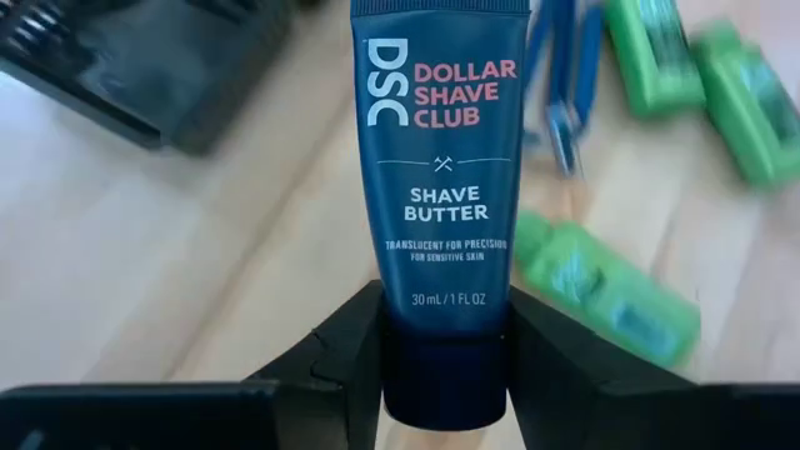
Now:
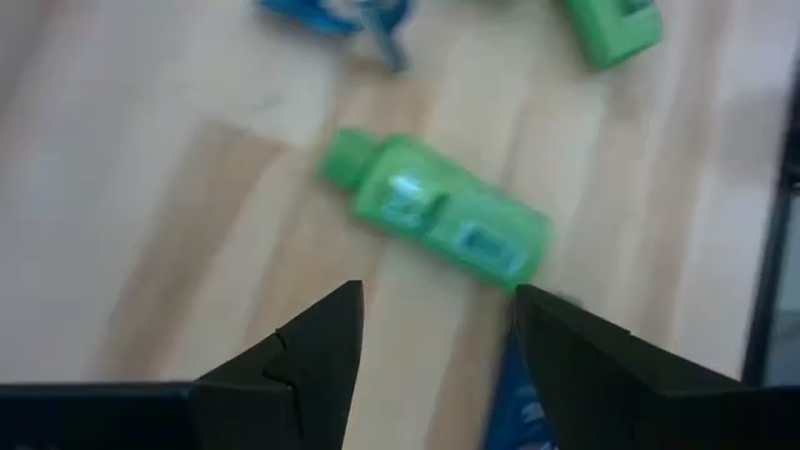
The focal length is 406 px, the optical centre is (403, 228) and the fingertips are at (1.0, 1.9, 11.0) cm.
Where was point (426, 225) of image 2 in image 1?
[589, 302]
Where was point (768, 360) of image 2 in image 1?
out of view
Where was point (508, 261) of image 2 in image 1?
[658, 341]
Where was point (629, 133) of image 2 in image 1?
[781, 249]
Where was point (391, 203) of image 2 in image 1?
[559, 278]
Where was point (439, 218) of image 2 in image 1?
[598, 296]
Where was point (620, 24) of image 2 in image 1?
[777, 155]
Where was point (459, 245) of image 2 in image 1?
[614, 320]
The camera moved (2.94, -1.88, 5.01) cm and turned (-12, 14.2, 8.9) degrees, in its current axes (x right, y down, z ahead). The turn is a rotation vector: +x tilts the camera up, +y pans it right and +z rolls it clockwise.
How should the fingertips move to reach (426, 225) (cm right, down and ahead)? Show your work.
Same point in image 1: (589, 302)
Lens distortion: small
With the camera's turn undone = (589, 302) rotated by (12, -14.2, -8.9) degrees = (478, 194)
Shift in x = 478 − 426 = 52 px
Pixels from centre = 478 − 403 = 75 px
Depth = (focal length × move right − pixels from centre × move ahead) ÷ shift = (406 × 2.94 − 75 × 5.01) ÷ 52 = (1193.64 − 375.75) ÷ 52 = 817.89 ÷ 52 = 15.7 cm
Right of the camera = (x − centre x) × depth ÷ focal length = (426 − 403) × 15.7 ÷ 406 = 0.9 cm
Down from the camera = (y − centre y) × depth ÷ focal length = (225 − 228) × 15.7 ÷ 406 = -0.1 cm
Offset = (right, down, depth) − fingertips = (0.9, -0.1, 15.7) − (1.0, 1.9, 11.0) = (-0.1, -2.0, 4.7) cm
Between the fingers? no
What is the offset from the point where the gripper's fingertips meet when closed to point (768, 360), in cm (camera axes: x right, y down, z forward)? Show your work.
Same point in image 1: out of view, so can't triangulate
Estimated depth ≈ 24.7 cm
Right of the camera ≈ 22.5 cm
Down from the camera ≈ 8.1 cm
Offset = (right, down, depth) − fingertips = (22.5, 8.1, 24.7) − (1.0, 1.9, 11.0) = (21.5, 6.2, 13.7) cm
Between the fingers? no
